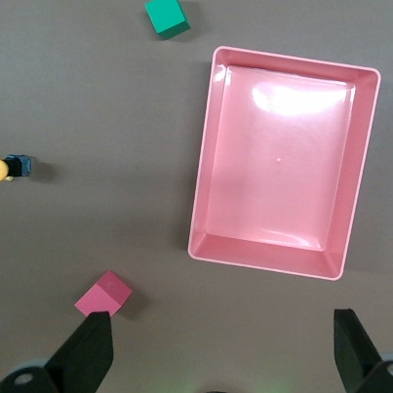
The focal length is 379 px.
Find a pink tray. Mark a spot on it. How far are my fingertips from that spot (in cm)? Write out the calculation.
Where the fingertips would meet: pixel (223, 315), depth ~ 16.4 cm
Pink tray: pixel (202, 187), depth ~ 60.2 cm
Ahead = object depth - fingertip depth = 60.2 - 16.4 = 43.8 cm
Right of the fingertips ~ -6.2 cm
Down from the fingertips ~ -4.4 cm
Straight-line distance = sqrt(ahead**2 + right**2 + down**2) = sqrt(43.8**2 + (-6.2)**2 + (-4.4)**2) = 44.5 cm
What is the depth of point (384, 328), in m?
0.694
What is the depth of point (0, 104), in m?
0.661
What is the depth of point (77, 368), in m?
0.119
